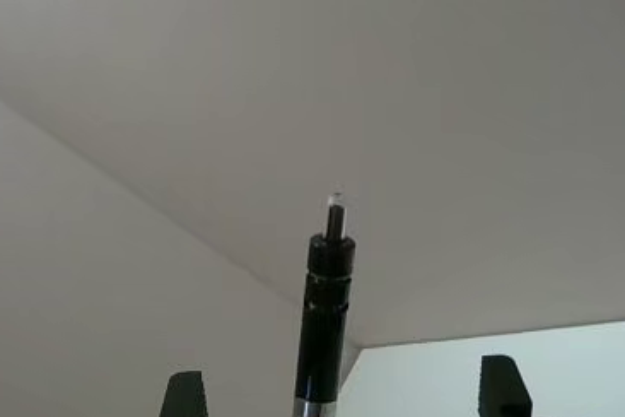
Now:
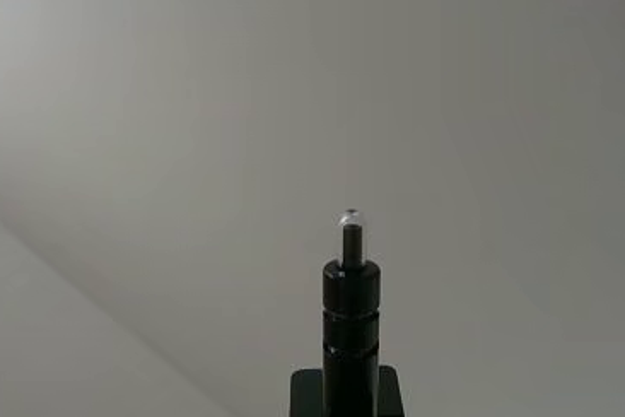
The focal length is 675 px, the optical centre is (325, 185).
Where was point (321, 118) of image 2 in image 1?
out of view
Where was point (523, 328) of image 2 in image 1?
[502, 114]
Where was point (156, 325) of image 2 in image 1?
[133, 165]
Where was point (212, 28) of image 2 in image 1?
out of view
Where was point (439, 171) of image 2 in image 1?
out of view
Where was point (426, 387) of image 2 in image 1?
[406, 197]
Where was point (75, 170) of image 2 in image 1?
out of view
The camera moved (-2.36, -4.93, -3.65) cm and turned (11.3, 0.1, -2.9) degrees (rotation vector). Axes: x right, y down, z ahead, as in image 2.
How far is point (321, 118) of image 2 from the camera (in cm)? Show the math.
Same point in image 1: out of view, so can't triangulate
Estimated depth ~ 37.9 cm
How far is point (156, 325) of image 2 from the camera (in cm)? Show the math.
Same point in image 1: (133, 165)
Lens distortion: small
With the camera's turn undone = (133, 165) rotated by (-11.3, -0.1, 2.9) degrees = (127, 289)
Shift in y = 289 - 325 = -36 px
Pixels from centre = 289 - 185 = 104 px
Depth = (focal length * move down - pixels from centre * move ahead) / shift = (675 * (-4.93) - 104 * (-3.65)) / (-36) = (-3327.75 - (-379.6)) / (-36) = -2948.15 / (-36) = 81.9 cm
